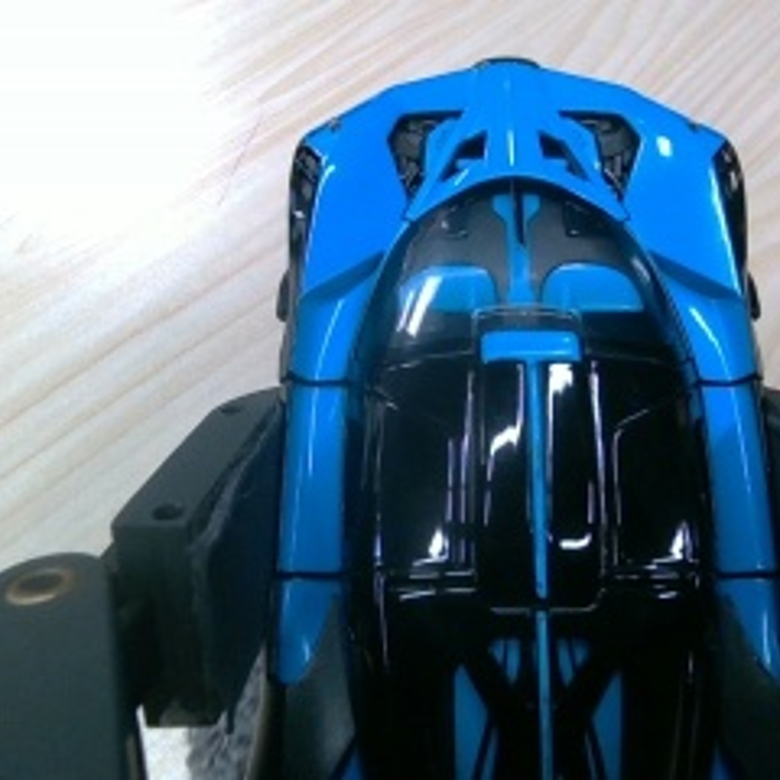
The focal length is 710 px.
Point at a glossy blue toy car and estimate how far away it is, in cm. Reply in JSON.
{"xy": [528, 567], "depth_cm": 7.4}
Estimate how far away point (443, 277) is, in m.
0.088
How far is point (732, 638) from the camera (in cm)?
7.4
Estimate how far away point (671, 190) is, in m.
0.092
